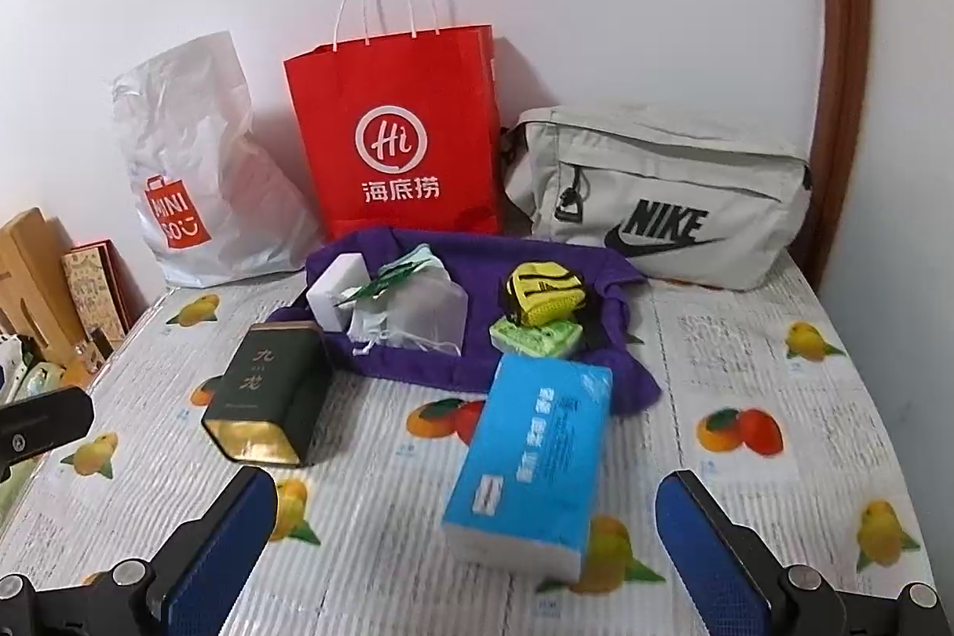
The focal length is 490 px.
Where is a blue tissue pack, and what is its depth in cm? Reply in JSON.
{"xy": [520, 503], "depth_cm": 27.9}
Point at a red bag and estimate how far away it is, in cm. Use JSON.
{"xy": [398, 117], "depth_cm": 50.4}
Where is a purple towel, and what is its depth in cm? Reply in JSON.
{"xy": [480, 262], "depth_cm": 57.2}
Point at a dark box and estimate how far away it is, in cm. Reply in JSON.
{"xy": [262, 411], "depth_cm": 34.7}
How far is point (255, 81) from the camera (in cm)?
58.4
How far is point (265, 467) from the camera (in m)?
0.387
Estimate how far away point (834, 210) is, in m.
0.563
